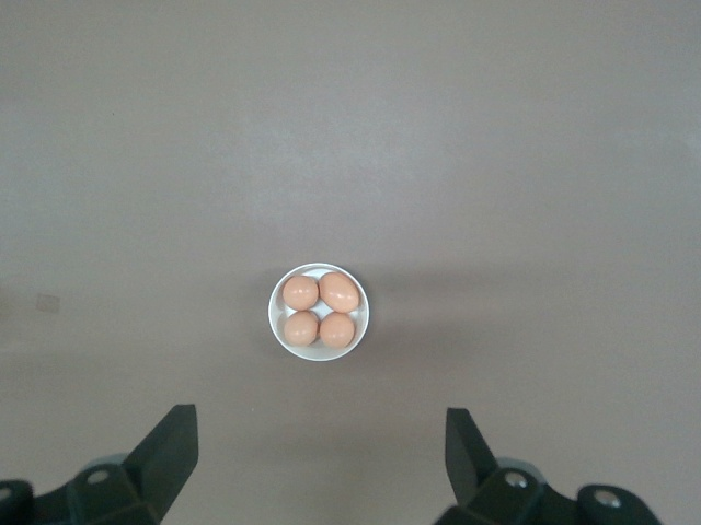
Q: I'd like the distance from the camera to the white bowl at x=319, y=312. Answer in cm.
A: 52.7
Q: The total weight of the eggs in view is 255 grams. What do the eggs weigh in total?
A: 255 grams.
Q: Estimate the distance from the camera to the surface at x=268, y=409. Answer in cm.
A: 56.6
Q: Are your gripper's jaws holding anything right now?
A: No, nothing.
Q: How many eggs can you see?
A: There are four eggs.
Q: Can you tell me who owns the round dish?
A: I can't tell who owns it from what I see.
